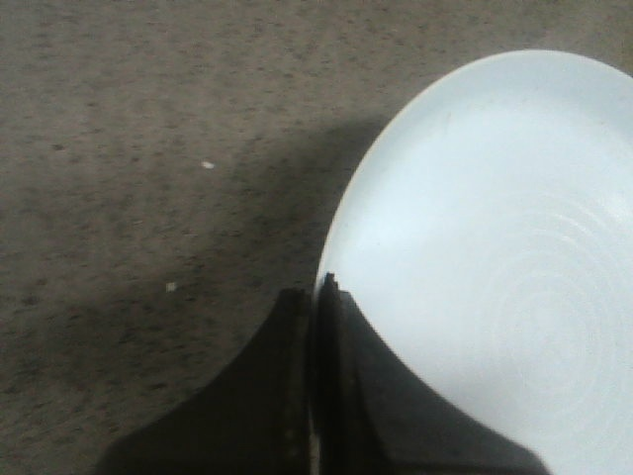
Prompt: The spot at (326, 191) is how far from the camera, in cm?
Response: The spot at (326, 191) has a depth from the camera of 25.6 cm.

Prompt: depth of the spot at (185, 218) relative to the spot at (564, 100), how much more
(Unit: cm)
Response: The depth gap between the spot at (564, 100) and the farther spot at (185, 218) is 4.6 cm.

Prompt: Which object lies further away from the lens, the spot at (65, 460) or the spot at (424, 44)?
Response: Measured from the camera, the farther of the spot at (65, 460) and the spot at (424, 44) is the spot at (424, 44).

